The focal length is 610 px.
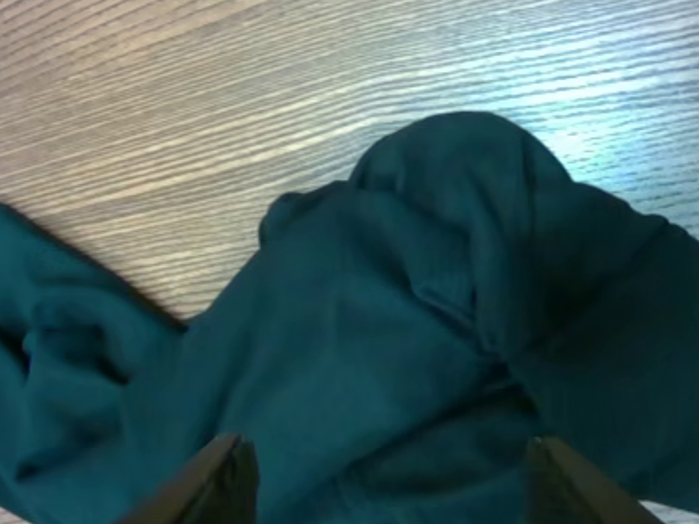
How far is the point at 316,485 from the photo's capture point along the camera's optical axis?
29.4cm

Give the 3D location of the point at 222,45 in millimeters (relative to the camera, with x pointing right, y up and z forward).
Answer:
(-70, 119, 333)

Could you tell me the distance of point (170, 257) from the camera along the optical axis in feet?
1.14

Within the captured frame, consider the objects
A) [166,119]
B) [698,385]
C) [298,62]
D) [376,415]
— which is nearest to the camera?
[698,385]

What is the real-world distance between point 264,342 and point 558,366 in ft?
0.45

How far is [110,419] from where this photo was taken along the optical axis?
342 millimetres

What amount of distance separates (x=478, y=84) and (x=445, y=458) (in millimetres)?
177

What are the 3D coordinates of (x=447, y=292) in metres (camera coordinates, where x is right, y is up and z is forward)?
(0.043, -0.013, 0.266)

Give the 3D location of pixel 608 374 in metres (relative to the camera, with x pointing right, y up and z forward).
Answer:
(0.104, -0.045, 0.237)

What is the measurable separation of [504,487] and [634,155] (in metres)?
0.16

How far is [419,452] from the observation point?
0.913ft

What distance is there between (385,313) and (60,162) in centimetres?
23.0

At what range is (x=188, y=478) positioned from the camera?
0.08 m

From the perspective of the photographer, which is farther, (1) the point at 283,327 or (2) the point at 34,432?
(2) the point at 34,432

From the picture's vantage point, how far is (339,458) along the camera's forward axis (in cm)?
28.5

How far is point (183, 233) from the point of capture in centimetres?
34.5

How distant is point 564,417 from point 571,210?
87mm

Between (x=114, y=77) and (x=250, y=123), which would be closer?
(x=250, y=123)

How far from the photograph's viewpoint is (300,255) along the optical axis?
0.29 m

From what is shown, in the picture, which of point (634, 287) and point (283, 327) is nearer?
point (634, 287)

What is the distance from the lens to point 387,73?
0.30m

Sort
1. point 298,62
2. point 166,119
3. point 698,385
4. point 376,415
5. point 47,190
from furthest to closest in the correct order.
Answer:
1. point 47,190
2. point 166,119
3. point 298,62
4. point 376,415
5. point 698,385

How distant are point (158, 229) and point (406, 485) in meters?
0.20
